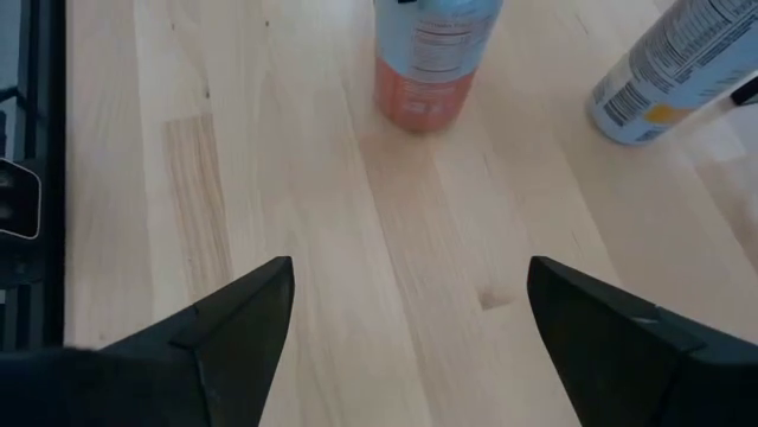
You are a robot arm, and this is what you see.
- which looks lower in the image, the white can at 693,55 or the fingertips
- In the image, the fingertips appear lower than the white can at 693,55.
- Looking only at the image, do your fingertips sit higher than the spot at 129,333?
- Yes.
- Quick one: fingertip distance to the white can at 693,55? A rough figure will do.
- Estimated at 8 in.
